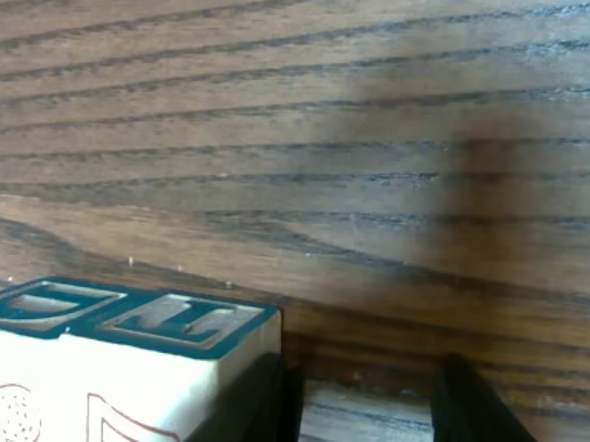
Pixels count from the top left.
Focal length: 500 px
Input: Which side of the fingers is the cube on, and how far over? Roughly is fine. Tell me briefly.
Output: 4 cm to the left, approximately.
Input: wrist view, fingers at the cube, up or down? Answer in a sentence.
Output: That's a move up.
Input: How far back from the lens is the cube? Roughly is fine. Answer in a sentence.
Output: The camera is 8 cm from the cube.
